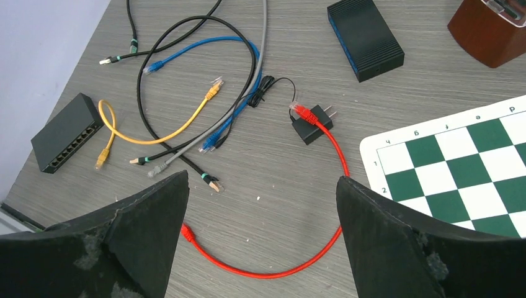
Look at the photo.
Measured left/right from the fingertips, the red plug @ x=302, y=111 sits 55 millimeters to the right.
The small power adapter @ x=309, y=133 lies to the gripper's right.
For the fingertips to be even with the small power adapter @ x=309, y=133, the arm must advance 180 millimeters.
Looking down the gripper's axis, the fingertips are behind the red plug @ x=302, y=111 by 198 millimeters.
